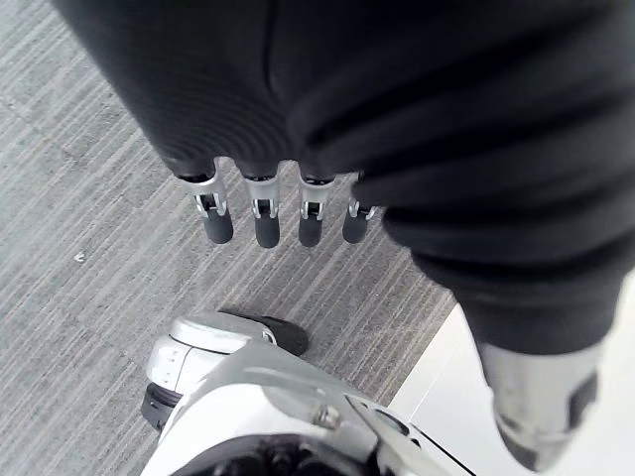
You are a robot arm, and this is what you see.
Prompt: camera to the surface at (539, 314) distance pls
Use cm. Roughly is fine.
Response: 7 centimeters.

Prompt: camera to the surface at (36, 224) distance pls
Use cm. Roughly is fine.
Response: 48 centimeters.

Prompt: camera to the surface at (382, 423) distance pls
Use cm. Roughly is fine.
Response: 13 centimeters.

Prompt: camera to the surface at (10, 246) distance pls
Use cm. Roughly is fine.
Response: 47 centimeters.

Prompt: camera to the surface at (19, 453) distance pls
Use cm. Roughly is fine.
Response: 46 centimeters.

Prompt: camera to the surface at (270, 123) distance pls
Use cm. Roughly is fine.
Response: 8 centimeters.

